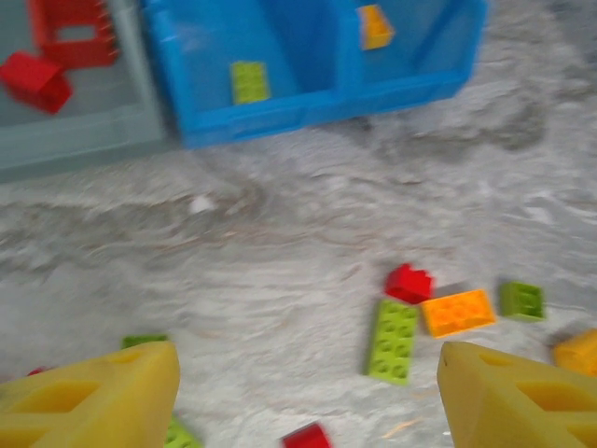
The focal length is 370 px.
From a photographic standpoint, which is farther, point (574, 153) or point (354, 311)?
point (574, 153)

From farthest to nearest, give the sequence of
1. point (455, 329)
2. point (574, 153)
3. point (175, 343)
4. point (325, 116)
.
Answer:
point (574, 153) > point (325, 116) > point (455, 329) > point (175, 343)

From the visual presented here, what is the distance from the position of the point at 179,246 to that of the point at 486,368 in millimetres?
276

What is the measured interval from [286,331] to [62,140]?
0.741 ft

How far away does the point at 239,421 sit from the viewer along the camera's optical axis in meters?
0.270

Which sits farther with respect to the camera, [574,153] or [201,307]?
[574,153]

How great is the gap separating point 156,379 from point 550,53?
0.658 metres

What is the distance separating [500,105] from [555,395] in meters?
0.479

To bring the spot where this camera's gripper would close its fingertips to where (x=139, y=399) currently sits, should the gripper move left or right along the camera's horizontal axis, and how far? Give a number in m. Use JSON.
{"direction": "left", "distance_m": 0.034}

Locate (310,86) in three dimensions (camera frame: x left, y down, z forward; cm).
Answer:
(-0.7, -13.9, 36.8)

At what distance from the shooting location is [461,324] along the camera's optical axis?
315 mm

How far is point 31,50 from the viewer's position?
1.144 feet

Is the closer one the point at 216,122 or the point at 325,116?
the point at 216,122

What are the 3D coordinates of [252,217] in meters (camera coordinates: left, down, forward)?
(0.046, -0.007, 0.334)

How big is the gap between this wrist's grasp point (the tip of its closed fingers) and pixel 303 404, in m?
0.217

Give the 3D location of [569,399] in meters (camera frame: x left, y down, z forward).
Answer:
(-0.050, 0.033, 0.068)

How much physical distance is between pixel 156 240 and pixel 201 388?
125 mm

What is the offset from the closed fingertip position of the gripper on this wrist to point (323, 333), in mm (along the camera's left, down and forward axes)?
(-16, 57, 214)

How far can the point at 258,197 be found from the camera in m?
0.343

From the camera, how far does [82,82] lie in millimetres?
347

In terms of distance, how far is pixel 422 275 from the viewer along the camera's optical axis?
31.2 centimetres

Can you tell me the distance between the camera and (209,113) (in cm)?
30.0

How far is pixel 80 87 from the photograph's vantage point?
1.129ft

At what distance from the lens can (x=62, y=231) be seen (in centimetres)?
29.5

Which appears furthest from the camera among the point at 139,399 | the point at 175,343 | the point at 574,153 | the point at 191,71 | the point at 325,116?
the point at 574,153

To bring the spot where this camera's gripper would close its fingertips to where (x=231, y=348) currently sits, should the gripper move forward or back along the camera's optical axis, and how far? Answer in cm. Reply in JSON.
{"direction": "forward", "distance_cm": 19.5}

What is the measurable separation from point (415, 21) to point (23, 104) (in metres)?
0.411
